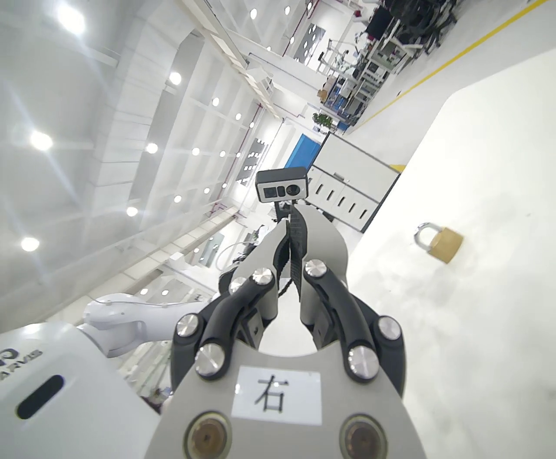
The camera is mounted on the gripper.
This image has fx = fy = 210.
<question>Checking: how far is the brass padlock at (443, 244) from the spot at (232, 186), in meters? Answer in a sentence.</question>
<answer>The distance separating the brass padlock at (443, 244) and the spot at (232, 186) is roughly 6.38 m.</answer>
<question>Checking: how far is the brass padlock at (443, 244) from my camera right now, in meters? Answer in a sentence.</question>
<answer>Seen from the camera, the brass padlock at (443, 244) lies at a depth of 0.27 m.</answer>
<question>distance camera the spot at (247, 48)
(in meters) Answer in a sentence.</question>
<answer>Measured from the camera, the spot at (247, 48) is 4.04 m away.</answer>
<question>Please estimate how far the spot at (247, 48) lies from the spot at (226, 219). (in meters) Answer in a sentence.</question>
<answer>The direct distance between the spot at (247, 48) and the spot at (226, 219) works out to 4.14 m.</answer>
